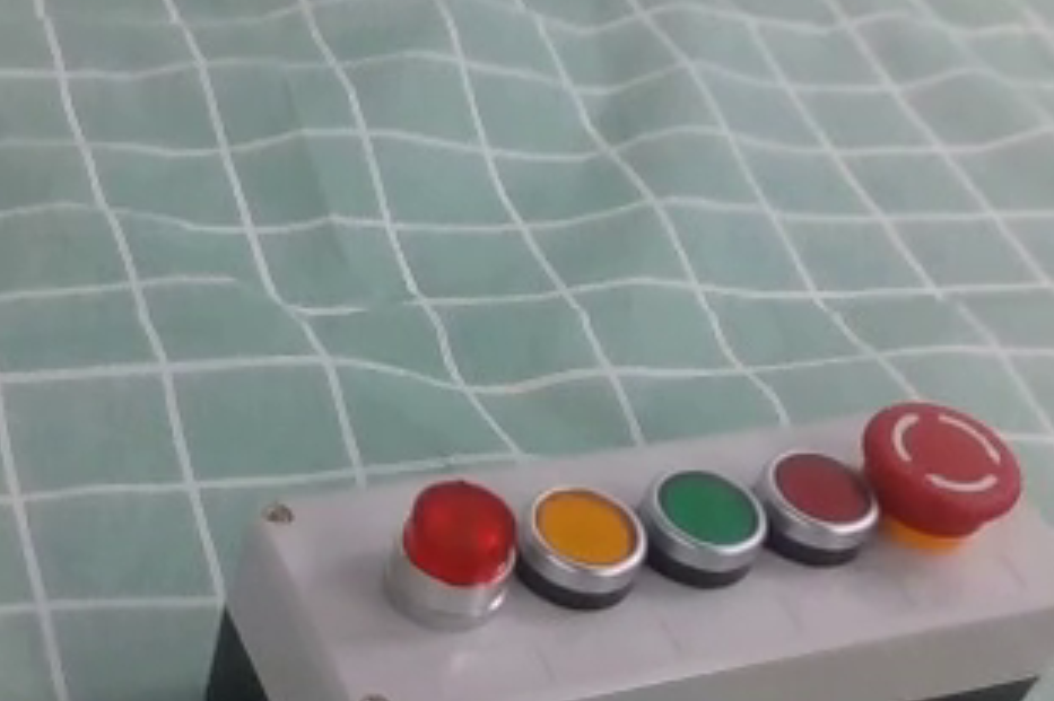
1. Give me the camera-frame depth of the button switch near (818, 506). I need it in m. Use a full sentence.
Seen from the camera, the button switch near (818, 506) lies at a depth of 0.485 meters.
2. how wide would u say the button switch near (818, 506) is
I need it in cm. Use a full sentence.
In reality, the button switch near (818, 506) is 2.7 centimeters wide.
